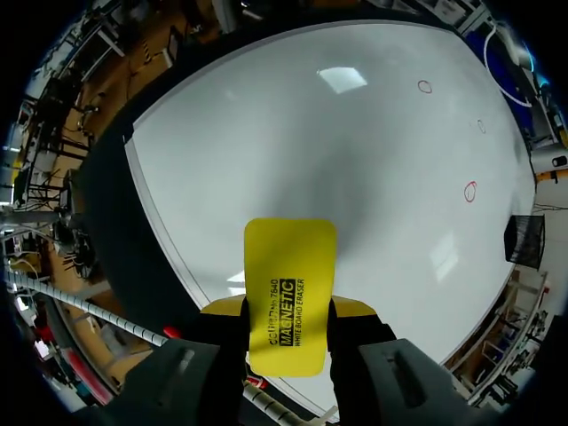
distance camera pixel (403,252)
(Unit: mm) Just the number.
163

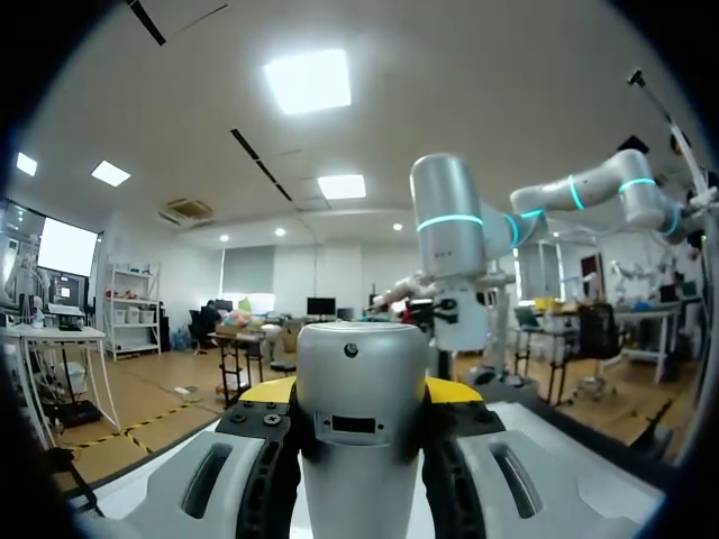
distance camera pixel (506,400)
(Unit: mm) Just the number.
415

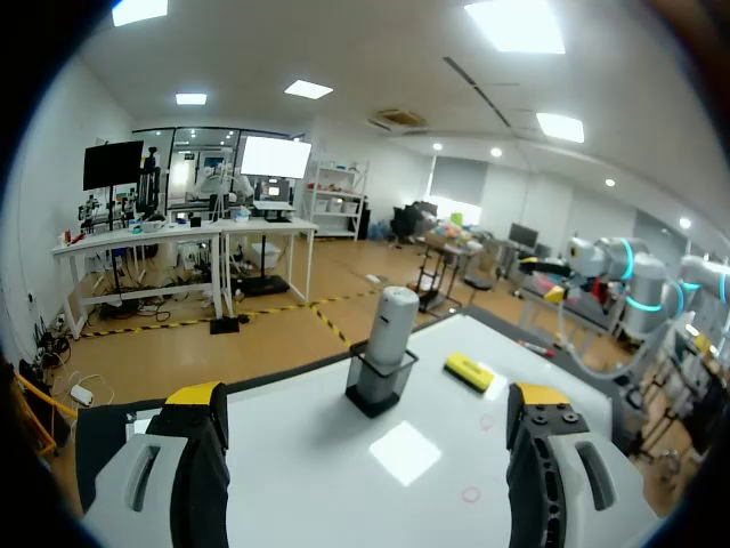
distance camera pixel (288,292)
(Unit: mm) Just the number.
2367

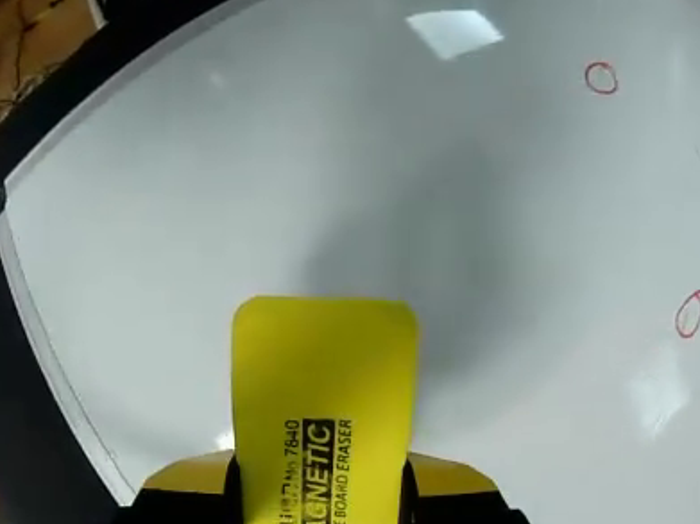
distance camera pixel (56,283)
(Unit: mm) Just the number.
168

